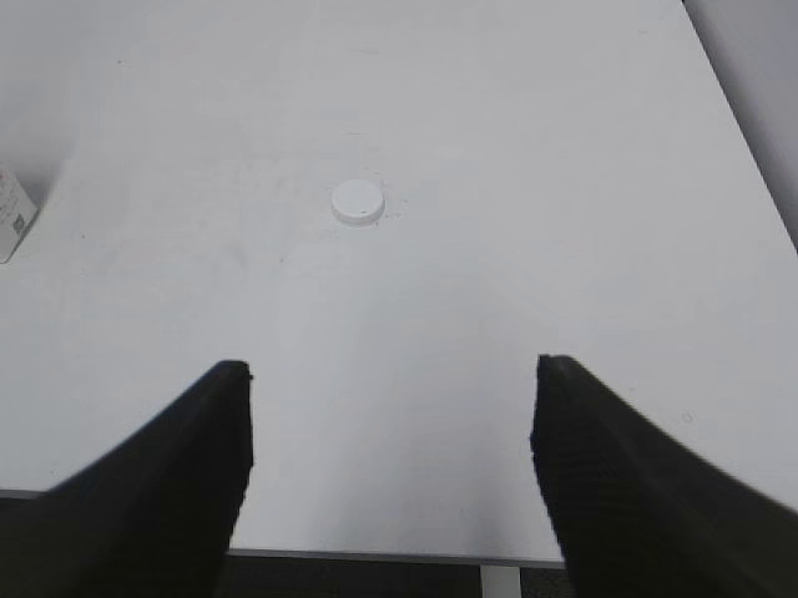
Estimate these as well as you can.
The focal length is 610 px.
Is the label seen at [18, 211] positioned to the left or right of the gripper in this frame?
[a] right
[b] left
[b]
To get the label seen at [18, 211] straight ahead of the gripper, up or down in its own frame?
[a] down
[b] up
[a]
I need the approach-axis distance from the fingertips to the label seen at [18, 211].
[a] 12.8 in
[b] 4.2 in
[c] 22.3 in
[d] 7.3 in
[a]
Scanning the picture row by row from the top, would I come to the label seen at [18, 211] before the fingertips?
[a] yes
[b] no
[a]
